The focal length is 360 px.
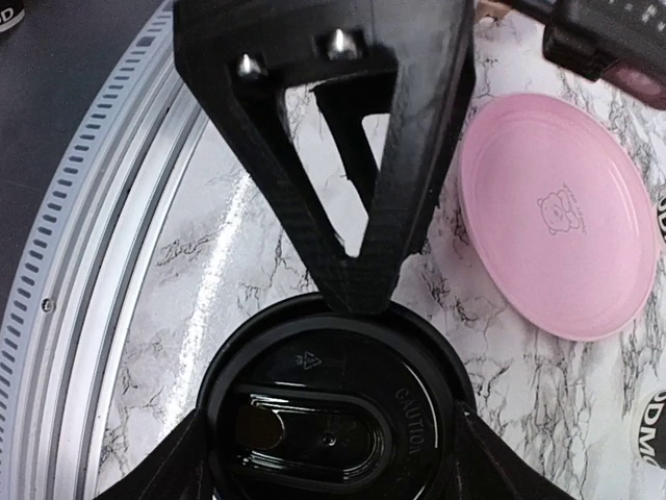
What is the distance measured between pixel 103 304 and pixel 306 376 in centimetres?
19.3

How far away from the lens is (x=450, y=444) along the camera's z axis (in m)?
0.08

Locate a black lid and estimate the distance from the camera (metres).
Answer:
(331,417), 0.089 metres

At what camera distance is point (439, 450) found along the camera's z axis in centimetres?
8.0

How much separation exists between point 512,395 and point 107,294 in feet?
0.94

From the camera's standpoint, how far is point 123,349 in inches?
8.16

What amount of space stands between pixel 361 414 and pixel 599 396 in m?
0.24

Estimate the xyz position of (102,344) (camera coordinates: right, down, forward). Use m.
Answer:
(-0.152, 0.066, 0.208)

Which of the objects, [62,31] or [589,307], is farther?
[62,31]

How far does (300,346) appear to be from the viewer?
94mm

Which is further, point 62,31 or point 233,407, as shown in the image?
point 62,31

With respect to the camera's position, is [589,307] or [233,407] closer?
[233,407]

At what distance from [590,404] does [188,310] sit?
0.30 metres

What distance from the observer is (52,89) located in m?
0.27

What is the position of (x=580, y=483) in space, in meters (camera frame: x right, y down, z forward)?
(0.197, 0.181, 0.185)

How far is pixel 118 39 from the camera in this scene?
286mm

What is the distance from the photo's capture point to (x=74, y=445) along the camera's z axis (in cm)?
18.6

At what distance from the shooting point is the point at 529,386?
0.21m
